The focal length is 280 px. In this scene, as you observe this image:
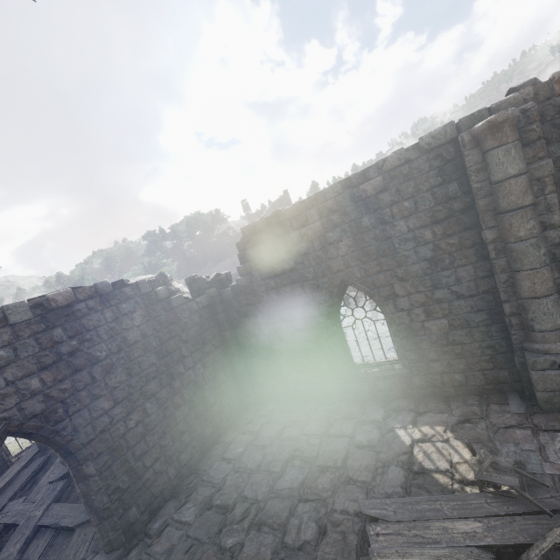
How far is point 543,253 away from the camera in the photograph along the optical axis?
591cm

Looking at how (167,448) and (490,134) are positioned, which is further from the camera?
(167,448)

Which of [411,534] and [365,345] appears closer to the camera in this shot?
[411,534]

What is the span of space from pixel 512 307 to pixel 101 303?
34.6ft

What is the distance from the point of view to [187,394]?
9.41m

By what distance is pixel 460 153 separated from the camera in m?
6.40

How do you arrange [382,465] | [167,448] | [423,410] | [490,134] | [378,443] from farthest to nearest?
[167,448] → [423,410] → [378,443] → [382,465] → [490,134]

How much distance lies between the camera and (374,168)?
7289 millimetres

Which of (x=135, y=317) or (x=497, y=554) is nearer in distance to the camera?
(x=497, y=554)

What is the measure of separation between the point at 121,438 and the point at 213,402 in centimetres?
328

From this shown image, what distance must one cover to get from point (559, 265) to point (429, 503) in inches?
214

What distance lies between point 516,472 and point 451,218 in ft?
17.4

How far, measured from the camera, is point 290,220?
878cm

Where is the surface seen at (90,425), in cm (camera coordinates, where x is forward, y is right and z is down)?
(699, -473, 364)

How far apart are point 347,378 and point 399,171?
6519mm

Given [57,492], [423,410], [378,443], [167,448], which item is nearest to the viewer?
[378,443]

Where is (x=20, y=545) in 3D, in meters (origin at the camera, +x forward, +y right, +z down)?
(7.90, -7.32, 7.49)

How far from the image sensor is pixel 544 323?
612 cm

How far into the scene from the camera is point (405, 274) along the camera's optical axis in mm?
7688

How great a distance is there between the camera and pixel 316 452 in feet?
25.9

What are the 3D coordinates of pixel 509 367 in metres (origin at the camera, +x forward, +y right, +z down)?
(7.19, 5.90, 2.26)

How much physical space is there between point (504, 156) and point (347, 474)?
25.9 ft

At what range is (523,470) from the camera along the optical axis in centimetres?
543
